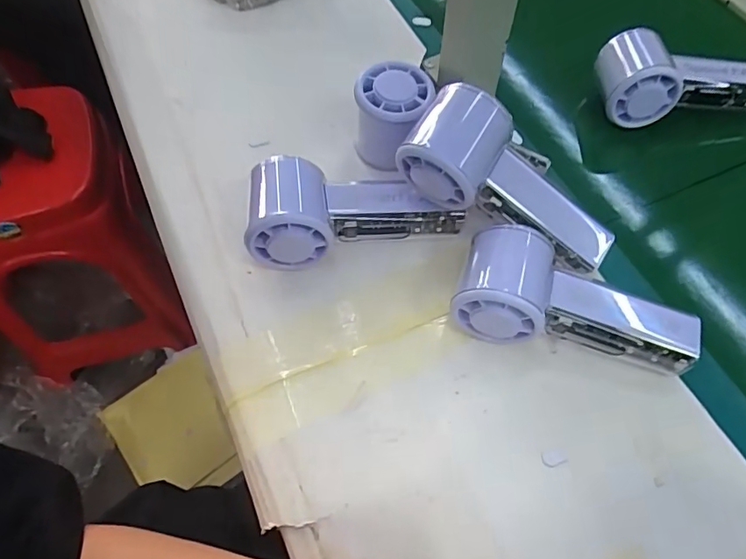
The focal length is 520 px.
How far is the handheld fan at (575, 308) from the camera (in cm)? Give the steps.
Endpoints: (458, 282), (701, 323)
True size ≈ 15.4 cm
Size in the image = √((701 − 458)² + (323 − 282)²) = 246 px
Distance = focal length × true size ÷ size in the image = 520 × 15.4 ÷ 246 = 32.6 cm
